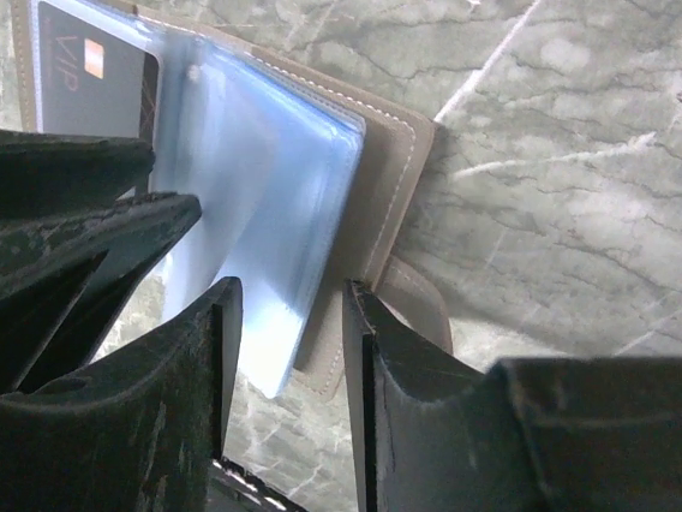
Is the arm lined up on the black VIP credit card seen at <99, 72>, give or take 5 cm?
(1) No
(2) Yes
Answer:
1
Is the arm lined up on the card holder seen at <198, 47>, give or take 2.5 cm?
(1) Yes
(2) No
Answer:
2
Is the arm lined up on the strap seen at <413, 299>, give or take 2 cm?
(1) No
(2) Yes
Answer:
1
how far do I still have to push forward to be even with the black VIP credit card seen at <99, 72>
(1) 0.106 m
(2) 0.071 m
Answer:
2
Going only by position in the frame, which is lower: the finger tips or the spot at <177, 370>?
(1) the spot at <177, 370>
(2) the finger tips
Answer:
1
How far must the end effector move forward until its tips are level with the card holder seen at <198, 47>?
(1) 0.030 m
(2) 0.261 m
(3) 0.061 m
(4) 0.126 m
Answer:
3
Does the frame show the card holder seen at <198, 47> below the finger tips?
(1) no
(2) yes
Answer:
1
